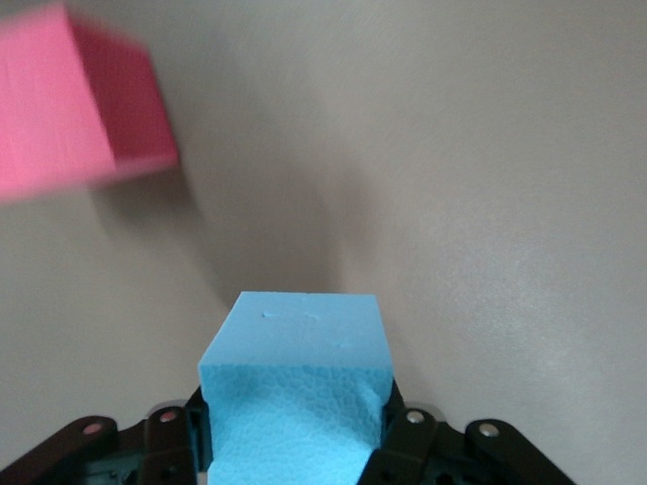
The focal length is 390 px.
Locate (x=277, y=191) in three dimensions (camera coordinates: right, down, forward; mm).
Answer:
(-27, -30, 216)

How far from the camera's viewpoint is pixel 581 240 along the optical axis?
0.675ft

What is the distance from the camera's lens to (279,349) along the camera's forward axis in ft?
0.415

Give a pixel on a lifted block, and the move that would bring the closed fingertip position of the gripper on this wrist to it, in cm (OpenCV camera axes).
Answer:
(293, 394), offset (0.0, -1.7, -4.4)

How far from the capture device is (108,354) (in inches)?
9.96

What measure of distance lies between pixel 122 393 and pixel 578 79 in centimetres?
32.2

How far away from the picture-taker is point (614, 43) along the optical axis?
183 mm

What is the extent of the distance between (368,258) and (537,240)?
90 millimetres

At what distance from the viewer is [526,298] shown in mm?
216

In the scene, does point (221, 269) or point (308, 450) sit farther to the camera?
point (221, 269)

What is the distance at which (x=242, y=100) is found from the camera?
206 millimetres

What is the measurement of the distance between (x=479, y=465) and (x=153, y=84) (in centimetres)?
21.8

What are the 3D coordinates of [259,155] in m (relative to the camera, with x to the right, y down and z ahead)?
(-0.036, -0.050, 0.212)

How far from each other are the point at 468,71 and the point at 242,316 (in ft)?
0.519

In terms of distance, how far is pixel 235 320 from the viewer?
14.5 cm

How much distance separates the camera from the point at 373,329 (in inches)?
5.60

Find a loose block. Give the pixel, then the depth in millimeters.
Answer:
(72,111), 156 millimeters

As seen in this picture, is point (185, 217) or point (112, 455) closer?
point (112, 455)

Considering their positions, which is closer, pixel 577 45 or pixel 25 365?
pixel 577 45
